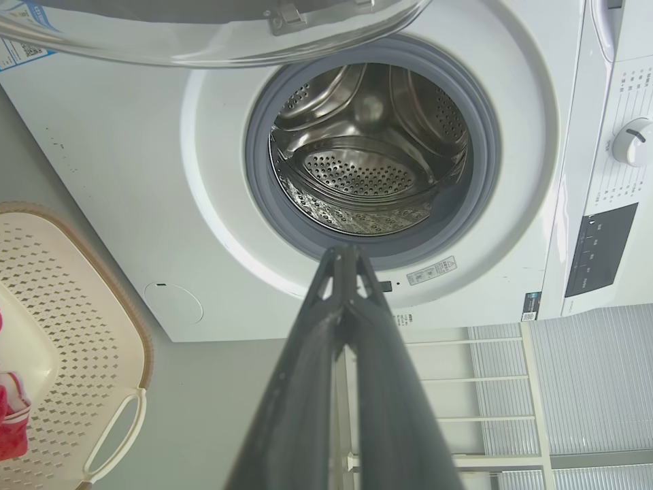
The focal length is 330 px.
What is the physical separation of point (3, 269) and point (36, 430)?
0.210 meters

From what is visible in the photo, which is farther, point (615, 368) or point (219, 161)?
point (615, 368)

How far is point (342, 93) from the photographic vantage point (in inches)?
29.73

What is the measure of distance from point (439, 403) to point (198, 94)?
6.014ft

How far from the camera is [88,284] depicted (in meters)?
0.449

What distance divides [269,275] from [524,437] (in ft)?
5.549

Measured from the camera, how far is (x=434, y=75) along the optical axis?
38.1cm

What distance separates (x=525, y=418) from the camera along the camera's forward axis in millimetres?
1578

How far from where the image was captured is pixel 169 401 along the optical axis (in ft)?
2.411

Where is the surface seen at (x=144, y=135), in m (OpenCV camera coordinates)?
(-0.243, -0.146, 0.455)

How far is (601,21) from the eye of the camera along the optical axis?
308 mm

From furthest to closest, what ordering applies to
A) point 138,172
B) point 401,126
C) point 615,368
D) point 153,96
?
point 615,368
point 401,126
point 138,172
point 153,96

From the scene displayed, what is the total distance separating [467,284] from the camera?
1.729ft

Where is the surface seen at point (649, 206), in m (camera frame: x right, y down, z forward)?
(0.486, -0.057, 0.454)

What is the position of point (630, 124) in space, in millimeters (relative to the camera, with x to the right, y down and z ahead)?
(369, -146, 366)

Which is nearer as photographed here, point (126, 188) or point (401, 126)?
point (126, 188)

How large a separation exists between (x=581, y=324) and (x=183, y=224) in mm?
1895

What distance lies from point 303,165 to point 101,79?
1.665ft

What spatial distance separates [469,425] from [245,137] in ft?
5.957

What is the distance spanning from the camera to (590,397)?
1.542m

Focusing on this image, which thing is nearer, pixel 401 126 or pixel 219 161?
pixel 219 161

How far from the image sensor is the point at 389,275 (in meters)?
0.560

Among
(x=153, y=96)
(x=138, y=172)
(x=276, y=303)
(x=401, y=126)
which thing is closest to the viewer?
(x=153, y=96)
